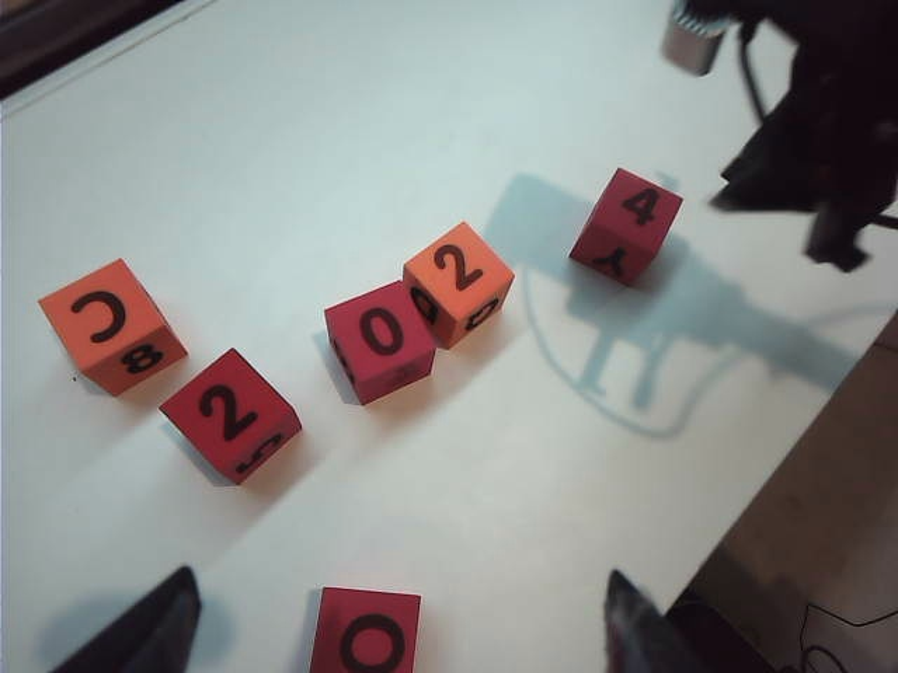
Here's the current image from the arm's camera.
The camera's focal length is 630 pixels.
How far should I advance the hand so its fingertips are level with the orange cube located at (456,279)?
0.299 meters
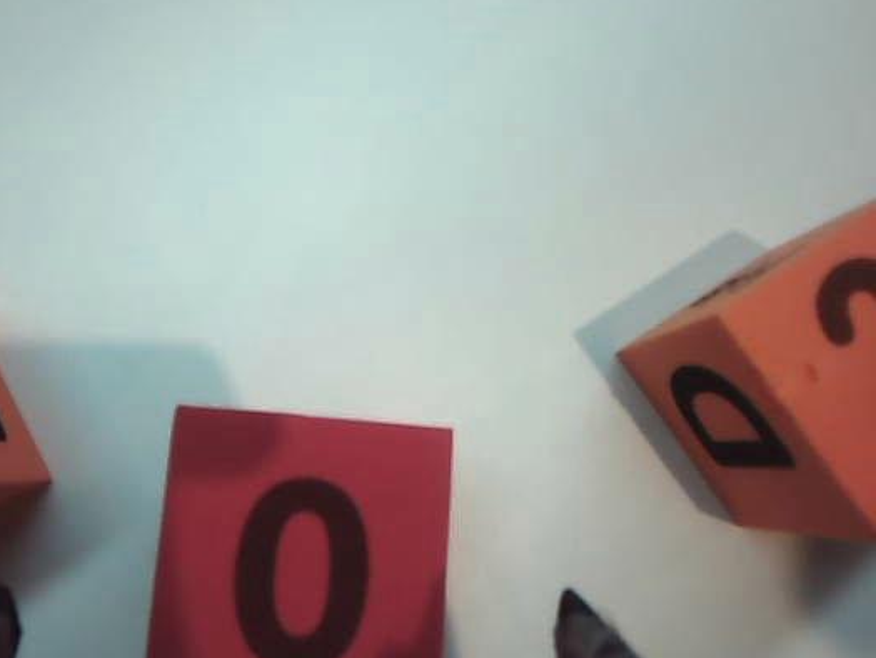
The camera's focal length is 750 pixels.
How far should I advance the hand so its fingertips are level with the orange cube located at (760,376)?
0.054 meters
